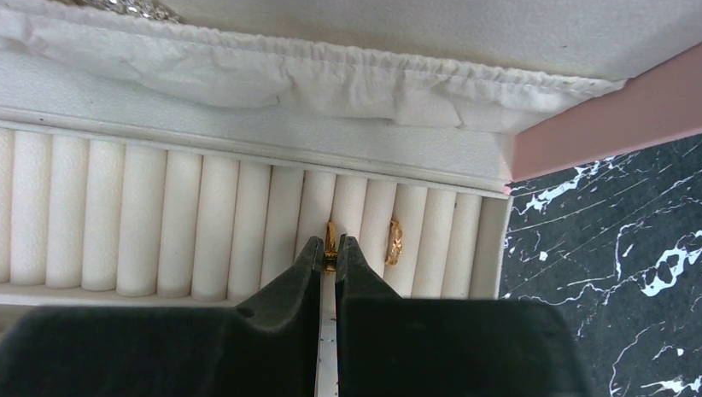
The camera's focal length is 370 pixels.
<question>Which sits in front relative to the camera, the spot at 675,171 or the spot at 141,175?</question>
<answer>spot at 141,175</answer>
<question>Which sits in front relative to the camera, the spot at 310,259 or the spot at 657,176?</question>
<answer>spot at 310,259</answer>
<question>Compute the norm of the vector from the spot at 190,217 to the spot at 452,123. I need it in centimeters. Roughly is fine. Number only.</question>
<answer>11</answer>
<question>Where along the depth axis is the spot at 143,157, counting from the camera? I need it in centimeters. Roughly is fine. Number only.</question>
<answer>14</answer>
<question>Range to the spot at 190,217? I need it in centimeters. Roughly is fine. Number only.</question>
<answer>15</answer>
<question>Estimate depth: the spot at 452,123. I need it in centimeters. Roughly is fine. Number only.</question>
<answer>14</answer>
